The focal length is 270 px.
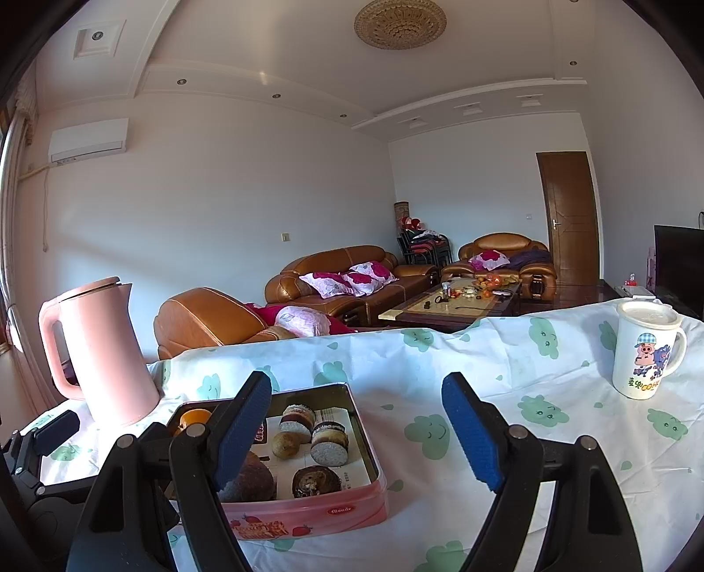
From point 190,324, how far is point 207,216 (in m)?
1.50

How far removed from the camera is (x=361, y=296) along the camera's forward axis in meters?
2.54

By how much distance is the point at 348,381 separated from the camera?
319 mm

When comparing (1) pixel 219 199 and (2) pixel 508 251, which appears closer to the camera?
(1) pixel 219 199

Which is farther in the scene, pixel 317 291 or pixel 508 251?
pixel 508 251

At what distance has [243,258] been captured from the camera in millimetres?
2526

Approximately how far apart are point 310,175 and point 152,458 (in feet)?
11.63

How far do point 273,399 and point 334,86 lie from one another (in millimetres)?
3474

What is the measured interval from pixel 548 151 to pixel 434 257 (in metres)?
2.63

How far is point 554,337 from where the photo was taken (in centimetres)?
28.8

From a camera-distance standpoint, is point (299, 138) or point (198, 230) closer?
point (198, 230)

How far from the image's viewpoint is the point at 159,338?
1.55m

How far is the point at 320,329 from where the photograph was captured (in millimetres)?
1410

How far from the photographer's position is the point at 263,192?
2.65 meters

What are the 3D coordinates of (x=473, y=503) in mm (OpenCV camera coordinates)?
(87, 148, 145)

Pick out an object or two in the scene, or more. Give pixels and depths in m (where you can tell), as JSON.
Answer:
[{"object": "white cartoon mug", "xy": [647, 349]}, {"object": "small brown fruit", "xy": [285, 445], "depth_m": 0.223}]

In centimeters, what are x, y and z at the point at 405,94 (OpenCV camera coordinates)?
(68.0, -281.7, 281.2)

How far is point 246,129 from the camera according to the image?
2390 mm
